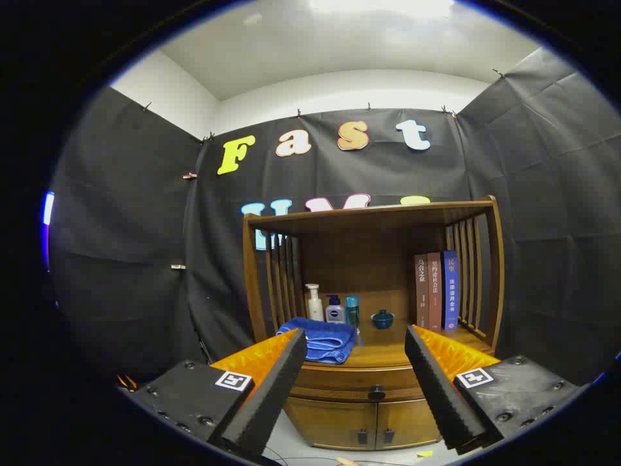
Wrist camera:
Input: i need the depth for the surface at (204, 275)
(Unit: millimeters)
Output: That's 1233 mm.
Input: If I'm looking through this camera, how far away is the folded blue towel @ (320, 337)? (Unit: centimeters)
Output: 44 cm, roughly.
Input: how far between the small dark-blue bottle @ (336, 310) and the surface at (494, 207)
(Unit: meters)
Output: About 0.55 m, straight-line.
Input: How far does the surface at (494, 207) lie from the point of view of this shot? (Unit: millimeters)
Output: Looks like 331 mm.
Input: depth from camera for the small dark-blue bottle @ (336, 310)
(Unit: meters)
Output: About 0.62 m from the camera.
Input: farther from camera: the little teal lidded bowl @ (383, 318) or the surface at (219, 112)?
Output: The surface at (219, 112) is deeper.
